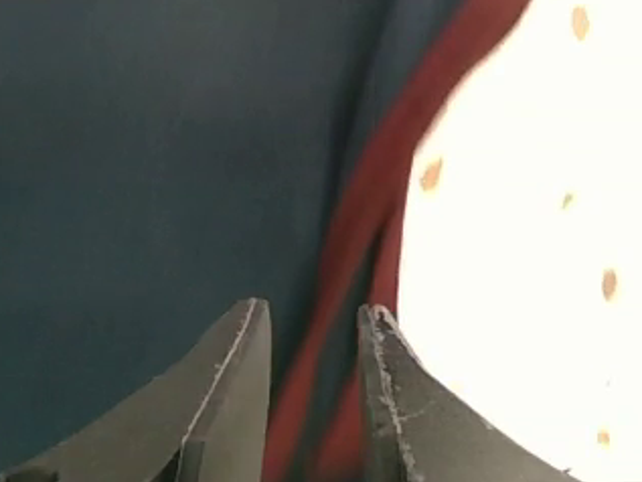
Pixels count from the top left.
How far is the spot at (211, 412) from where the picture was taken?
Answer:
9.6 centimeters, roughly.
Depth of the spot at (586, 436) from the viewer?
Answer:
Somewhere near 36.0 centimeters.
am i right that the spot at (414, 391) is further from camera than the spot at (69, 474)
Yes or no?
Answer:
Yes
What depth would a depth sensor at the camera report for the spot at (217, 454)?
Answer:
Somewhere near 10.0 centimeters.
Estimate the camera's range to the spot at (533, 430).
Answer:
Roughly 34.3 centimeters.
